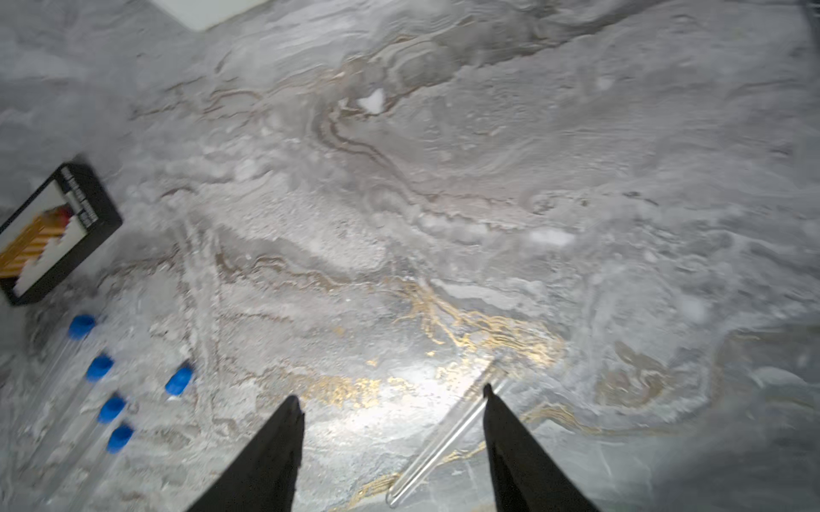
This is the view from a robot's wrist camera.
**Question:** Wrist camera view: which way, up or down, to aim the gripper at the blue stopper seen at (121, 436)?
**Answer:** down

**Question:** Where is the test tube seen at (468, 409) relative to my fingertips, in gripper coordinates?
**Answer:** right 2.3 inches, down 5.2 inches and forward 3.9 inches

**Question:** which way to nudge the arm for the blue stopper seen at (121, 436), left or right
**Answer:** left

